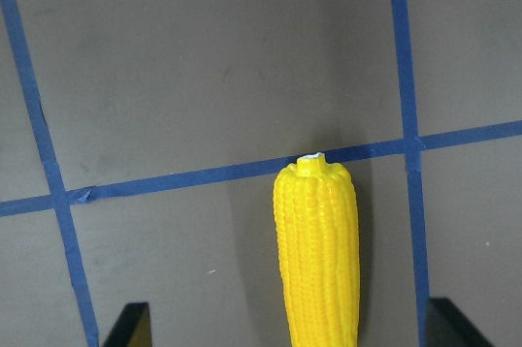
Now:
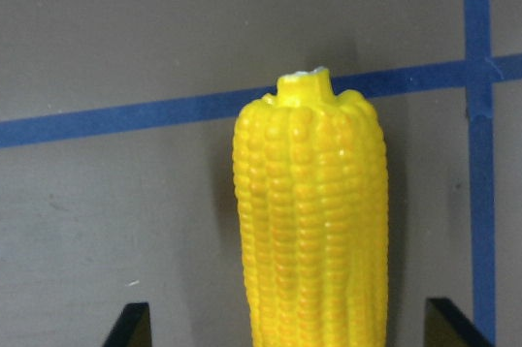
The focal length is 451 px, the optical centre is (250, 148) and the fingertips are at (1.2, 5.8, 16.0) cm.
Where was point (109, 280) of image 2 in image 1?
[197, 270]
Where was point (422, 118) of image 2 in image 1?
[379, 172]
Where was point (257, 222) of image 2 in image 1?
[288, 236]
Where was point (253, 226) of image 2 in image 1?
[286, 238]
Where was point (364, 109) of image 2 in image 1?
[343, 175]
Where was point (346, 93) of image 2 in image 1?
[334, 165]
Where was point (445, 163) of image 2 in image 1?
[394, 198]
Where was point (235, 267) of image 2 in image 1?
[272, 261]
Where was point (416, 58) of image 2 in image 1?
[375, 138]
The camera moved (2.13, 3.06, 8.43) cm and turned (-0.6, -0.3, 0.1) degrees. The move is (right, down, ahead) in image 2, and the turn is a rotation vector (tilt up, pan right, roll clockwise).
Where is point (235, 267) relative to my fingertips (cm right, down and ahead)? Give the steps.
In image 1: (272, 261)
Lens distortion: small
Without the rotation = (272, 261) rotated by (0.6, 0.3, -0.1) degrees = (275, 256)
Shift in x = 275 - 235 = 40 px
Pixels from centre = 275 - 250 = 25 px
Depth = (focal length * move right - pixels from centre * move ahead) / shift = (451 * 2.13 - 25 * 8.43) / 40 = (960.63 - 210.75) / 40 = 749.88 / 40 = 18.7 cm
Right of the camera = (x - centre x) * depth / focal length = (235 - 250) * 18.7 / 451 = -0.6 cm
Down from the camera = (y - centre y) * depth / focal length = (267 - 148) * 18.7 / 451 = 4.9 cm
Offset = (right, down, depth) - fingertips = (-0.6, 4.9, 18.7) - (1.2, 5.8, 16.0) = (-1.8, -0.9, 2.7) cm
Would closing now pinch that exact spot? no
